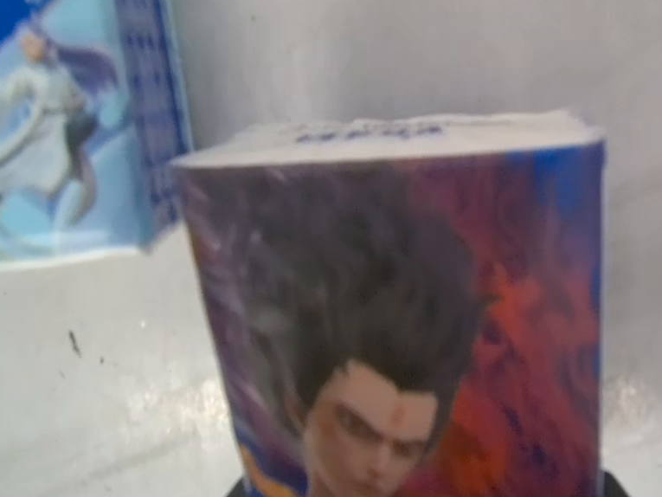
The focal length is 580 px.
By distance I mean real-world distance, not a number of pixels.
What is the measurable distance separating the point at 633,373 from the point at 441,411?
63 millimetres

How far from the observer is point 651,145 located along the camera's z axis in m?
0.096

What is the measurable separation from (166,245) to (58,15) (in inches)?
1.93

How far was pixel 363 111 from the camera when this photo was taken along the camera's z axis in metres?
0.108

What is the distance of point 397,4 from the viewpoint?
0.101 m

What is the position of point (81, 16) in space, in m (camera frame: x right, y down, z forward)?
(-0.036, -0.032, 0.090)

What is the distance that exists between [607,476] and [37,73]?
0.338 feet

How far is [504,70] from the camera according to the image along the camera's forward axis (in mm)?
99

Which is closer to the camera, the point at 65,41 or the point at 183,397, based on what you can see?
the point at 65,41

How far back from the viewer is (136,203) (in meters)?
0.098

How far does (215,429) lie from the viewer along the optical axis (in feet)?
0.449

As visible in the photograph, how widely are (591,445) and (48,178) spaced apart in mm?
85

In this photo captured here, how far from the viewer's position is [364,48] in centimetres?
10.5

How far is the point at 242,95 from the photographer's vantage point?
0.373 feet

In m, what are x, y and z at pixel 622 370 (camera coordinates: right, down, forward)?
(0.058, 0.022, 0.110)

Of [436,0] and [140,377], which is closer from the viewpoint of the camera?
[436,0]

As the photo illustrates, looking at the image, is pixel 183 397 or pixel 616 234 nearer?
pixel 616 234
